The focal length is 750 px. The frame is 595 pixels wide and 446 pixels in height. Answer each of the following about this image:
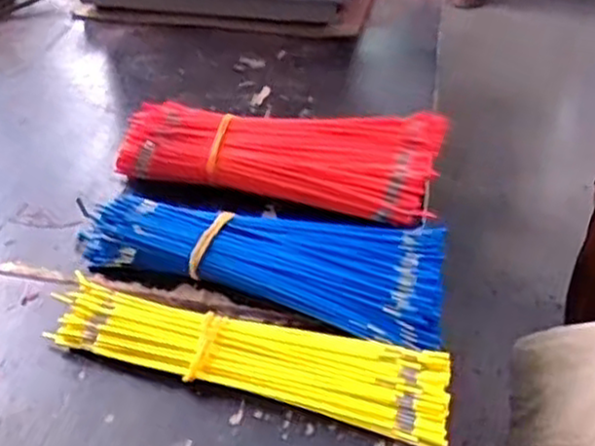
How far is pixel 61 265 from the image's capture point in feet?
1.73

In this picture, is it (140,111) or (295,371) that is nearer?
(295,371)

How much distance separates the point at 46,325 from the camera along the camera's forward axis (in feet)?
1.59

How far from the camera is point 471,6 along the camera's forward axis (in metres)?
2.24

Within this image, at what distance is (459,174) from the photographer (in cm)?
150.2

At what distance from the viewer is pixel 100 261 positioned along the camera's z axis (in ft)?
1.71

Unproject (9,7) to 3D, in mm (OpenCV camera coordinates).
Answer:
(-366, -274, 926)

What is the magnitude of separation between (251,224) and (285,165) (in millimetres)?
62

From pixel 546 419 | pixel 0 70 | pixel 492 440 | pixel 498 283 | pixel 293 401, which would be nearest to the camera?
pixel 293 401

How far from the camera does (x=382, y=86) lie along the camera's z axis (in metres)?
0.78

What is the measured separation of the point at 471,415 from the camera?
108.5 cm

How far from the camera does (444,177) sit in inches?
58.64

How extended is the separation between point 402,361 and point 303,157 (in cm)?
18.8

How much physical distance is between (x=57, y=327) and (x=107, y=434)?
3.14 inches

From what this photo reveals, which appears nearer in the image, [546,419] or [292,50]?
[546,419]

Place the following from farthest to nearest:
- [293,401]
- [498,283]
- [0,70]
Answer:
[498,283] > [0,70] > [293,401]

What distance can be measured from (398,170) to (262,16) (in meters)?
0.36

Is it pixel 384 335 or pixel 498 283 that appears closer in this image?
pixel 384 335

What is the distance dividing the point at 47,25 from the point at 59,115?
0.790 feet

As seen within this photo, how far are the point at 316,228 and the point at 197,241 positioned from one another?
0.269ft

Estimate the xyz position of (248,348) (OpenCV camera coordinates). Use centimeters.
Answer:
(-2.9, 7.3, 45.1)

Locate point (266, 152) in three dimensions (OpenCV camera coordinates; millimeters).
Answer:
(-24, -54, 570)

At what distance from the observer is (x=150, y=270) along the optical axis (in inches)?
19.92
